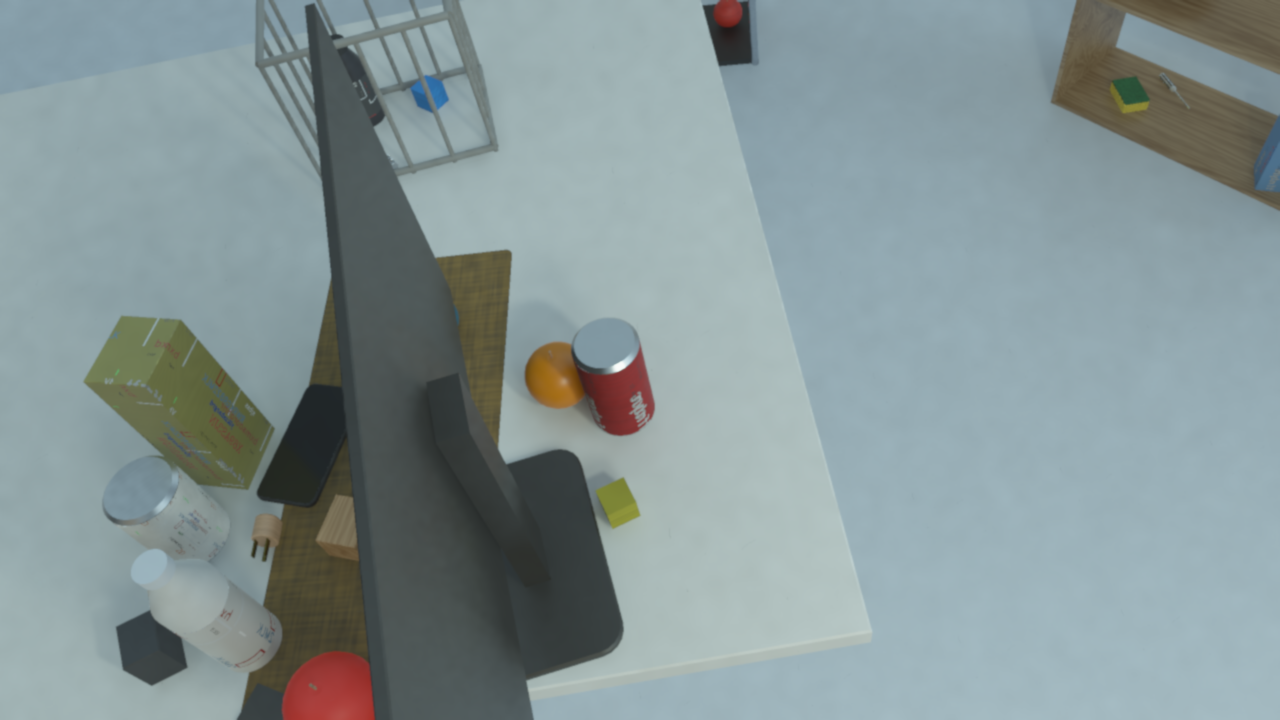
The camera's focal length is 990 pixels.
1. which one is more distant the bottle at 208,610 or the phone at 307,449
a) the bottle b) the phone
b
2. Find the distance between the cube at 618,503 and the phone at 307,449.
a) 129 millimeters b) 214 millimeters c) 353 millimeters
c
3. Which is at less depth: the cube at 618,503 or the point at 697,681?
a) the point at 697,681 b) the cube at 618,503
b
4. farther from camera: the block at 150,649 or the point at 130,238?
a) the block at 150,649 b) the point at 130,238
b
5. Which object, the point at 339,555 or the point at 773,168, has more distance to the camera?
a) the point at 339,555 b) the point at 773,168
b
